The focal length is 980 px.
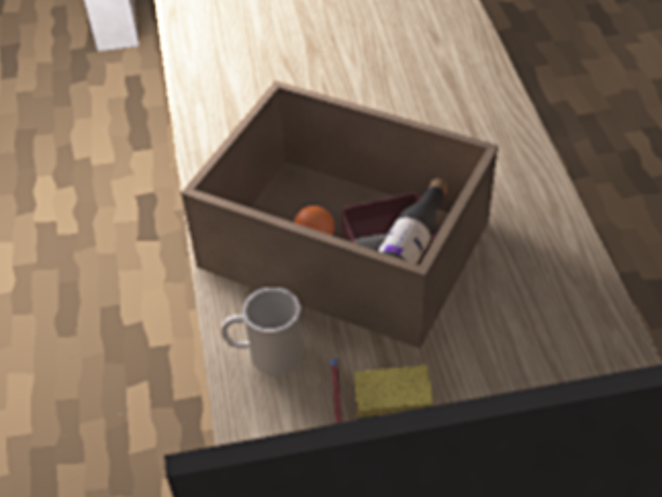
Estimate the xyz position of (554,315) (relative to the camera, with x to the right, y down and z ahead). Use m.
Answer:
(0.351, 0.105, 1.529)

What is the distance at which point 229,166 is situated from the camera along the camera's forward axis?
5.238 feet

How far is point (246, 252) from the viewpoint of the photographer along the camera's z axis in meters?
1.531

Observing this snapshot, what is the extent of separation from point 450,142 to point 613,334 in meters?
0.396

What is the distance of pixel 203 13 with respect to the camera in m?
2.124

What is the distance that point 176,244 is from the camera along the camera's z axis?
2537mm

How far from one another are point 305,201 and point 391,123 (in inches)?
8.55

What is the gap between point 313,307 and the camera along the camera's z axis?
1.550 metres

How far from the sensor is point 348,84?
76.48 inches

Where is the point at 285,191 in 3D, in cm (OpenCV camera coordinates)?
(-8.1, -10.0, 173.9)

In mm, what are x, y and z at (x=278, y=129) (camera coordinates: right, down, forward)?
(-90, -205, 1725)

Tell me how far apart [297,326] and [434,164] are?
1.277 feet

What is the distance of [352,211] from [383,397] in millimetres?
375

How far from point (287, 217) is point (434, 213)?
26.9 cm

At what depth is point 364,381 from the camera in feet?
4.685

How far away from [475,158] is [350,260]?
0.299m

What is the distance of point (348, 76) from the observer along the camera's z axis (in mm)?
1960

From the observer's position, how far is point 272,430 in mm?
1404
